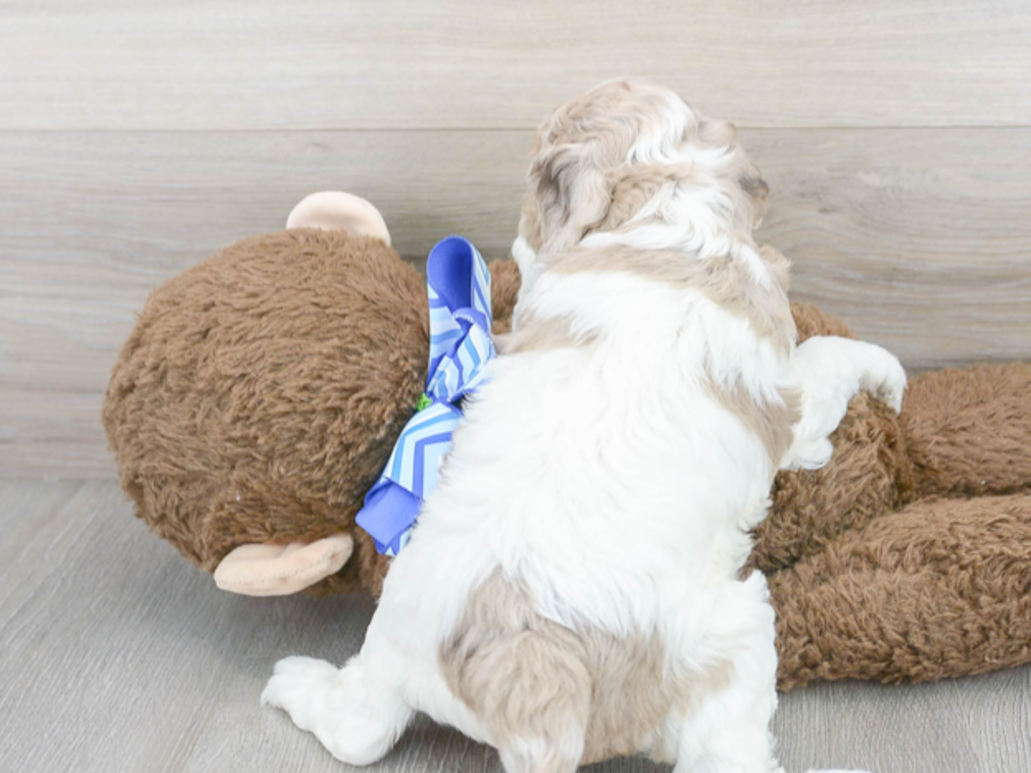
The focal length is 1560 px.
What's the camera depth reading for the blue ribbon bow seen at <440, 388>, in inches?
about 22.6 inches
